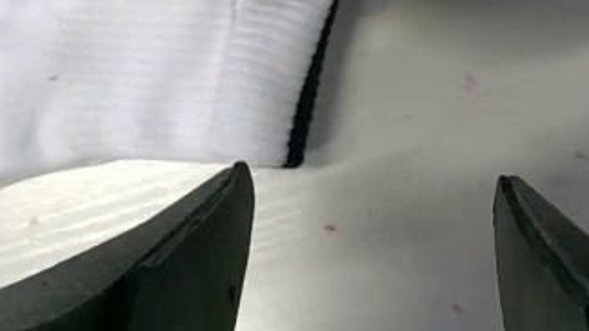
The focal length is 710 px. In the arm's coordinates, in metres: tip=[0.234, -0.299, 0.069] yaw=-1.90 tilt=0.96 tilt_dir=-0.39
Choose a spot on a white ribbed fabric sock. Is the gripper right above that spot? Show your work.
White ribbed fabric sock: at (17, 31)
Going straight down, the gripper lands at: (364, 180)
Gap right in the image ≈ -0.101 m
Gap up in the image ≈ 0.042 m
Image right, in the arm's axes = (cos(yaw), sin(yaw)) = (cos(-1.90), sin(-1.90)) = (-0.323, -0.946)
Image up, in the arm's axes = (-sin(yaw), cos(yaw)) = (0.946, -0.323)
Move = gap right × image right + gap up × image up = -0.101 × (-0.323, -0.946) + 0.042 × (0.946, -0.323) = (0.072, 0.082) m
Target = tip + move = (0.234, -0.299) + (0.072, 0.082) = (0.306, -0.217) m
Length of the move = √(0.072² + 0.082²) = 0.109 m
Lined up (within 0.02 m)? 0.109 ≥ 0.02, so no
